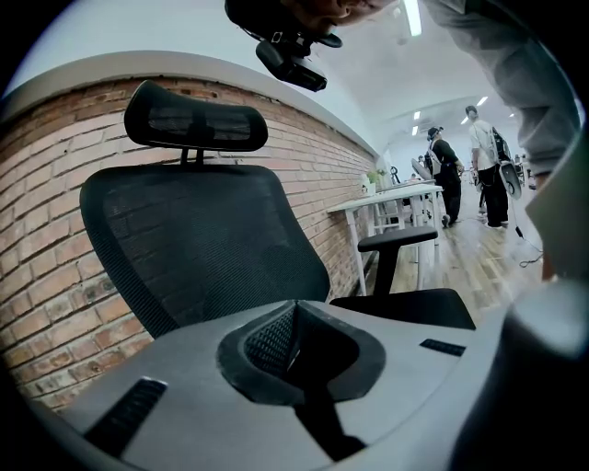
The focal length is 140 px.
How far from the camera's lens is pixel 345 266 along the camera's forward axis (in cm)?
106.5

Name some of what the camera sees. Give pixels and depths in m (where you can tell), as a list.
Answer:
- mesh backrest [202,239]
- armrest [396,241]: 0.386 m

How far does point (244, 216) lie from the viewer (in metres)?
0.359

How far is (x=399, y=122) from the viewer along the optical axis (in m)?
2.617

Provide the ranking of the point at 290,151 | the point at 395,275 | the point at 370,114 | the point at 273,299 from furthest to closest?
the point at 370,114 > the point at 395,275 > the point at 290,151 > the point at 273,299

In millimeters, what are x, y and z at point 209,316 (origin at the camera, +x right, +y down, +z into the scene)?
(-159, 152, 199)

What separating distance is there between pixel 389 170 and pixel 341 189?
8.487 feet

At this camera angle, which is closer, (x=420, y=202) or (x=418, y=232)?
(x=418, y=232)

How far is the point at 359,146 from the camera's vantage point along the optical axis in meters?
2.028

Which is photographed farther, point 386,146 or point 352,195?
point 386,146

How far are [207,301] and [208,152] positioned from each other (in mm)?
487

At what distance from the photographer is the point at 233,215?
1.095ft

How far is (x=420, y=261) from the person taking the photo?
586 millimetres

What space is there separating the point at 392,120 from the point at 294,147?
402.6 cm

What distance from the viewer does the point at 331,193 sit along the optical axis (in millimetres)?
1035

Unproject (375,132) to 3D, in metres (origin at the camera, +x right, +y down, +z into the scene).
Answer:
(2.008, -2.583, 2.790)

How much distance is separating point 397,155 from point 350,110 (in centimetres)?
300.5

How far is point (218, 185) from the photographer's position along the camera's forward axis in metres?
0.330
